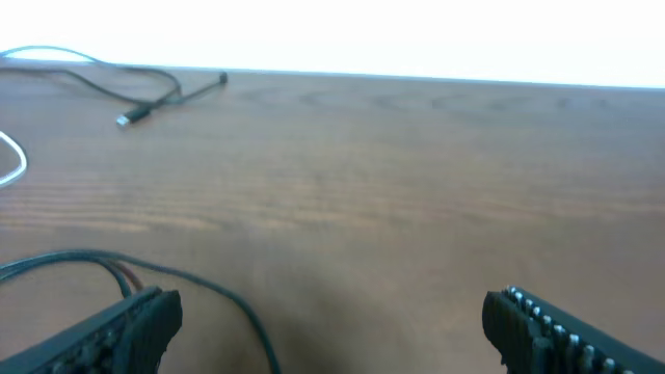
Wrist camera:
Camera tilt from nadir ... 48°
